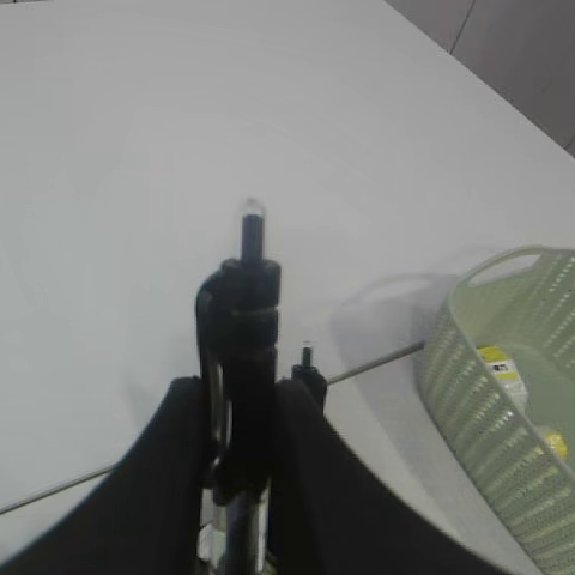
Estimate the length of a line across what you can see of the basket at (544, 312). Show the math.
Real span ~ 18.0 cm
Opposite edges: (513, 252), (513, 537)
Apparent span = 537 - 252 = 285 px
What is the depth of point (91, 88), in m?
0.626
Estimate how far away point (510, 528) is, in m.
0.365
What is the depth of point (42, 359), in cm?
40.6
